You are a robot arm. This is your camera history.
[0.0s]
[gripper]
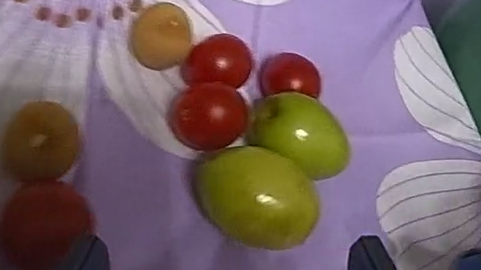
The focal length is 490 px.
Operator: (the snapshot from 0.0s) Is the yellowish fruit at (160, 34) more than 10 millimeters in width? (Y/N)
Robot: Y
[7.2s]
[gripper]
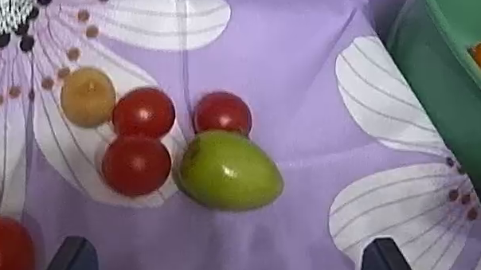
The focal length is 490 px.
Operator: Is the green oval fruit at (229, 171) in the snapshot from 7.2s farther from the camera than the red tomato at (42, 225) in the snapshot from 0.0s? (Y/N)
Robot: Y
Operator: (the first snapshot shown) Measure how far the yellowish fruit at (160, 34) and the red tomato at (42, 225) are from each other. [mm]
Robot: 94 millimeters
